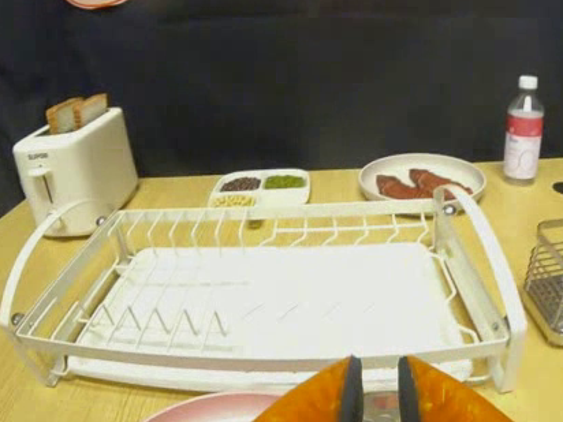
Comparing pixel (258,286) with the small divided dish at pixel (261,187), the nearer to the camera is pixel (258,286).
The distance from the camera to the white toaster at pixel (77,167) is 0.554 metres.
The bottle at pixel (524,130) sits 0.594 metres from the camera.
From the camera, pixel (29,194) is more distant than pixel (373,346) by 0.197 metres.
Pixel (387,146) is at a depth of 0.818 metres.
The camera depth at pixel (484,96) is 0.744 metres.
The camera sees pixel (504,331) at a depth of 0.267 metres.
